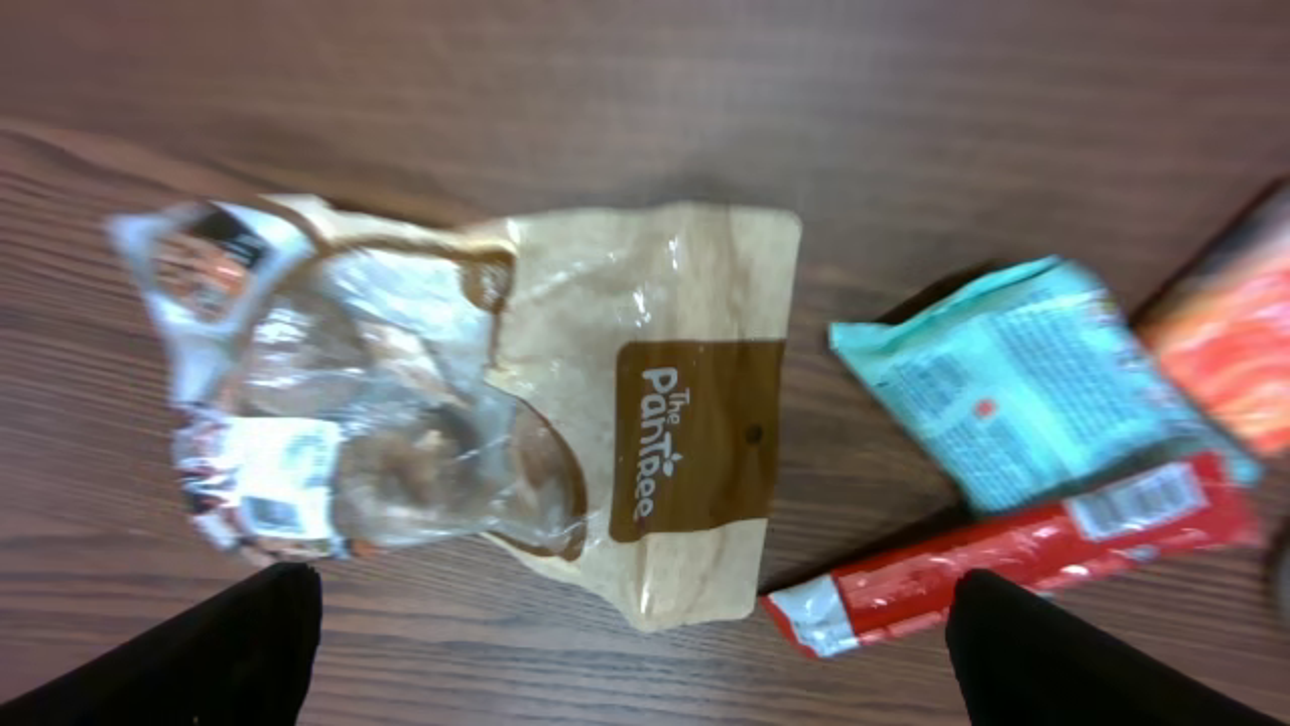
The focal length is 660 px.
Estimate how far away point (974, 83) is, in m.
0.211
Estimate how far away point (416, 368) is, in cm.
23.1
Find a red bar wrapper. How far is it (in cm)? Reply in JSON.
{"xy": [1176, 511], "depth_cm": 19.6}
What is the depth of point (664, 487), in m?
0.225
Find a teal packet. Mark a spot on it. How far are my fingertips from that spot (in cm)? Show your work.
Where the fingertips would meet: pixel (637, 600), depth ≈ 9.5 cm
Teal packet: pixel (1014, 376), depth ≈ 20.4 cm
Ahead = object depth - fingertip depth = 20.4 - 9.5 = 10.9 cm
Right of the fingertips ≈ 11.8 cm
Down from the fingertips ≈ -3.0 cm
Distance = √(ahead² + right² + down²) = √(10.9² + 11.8² + (-3.0)²) = 16.3 cm
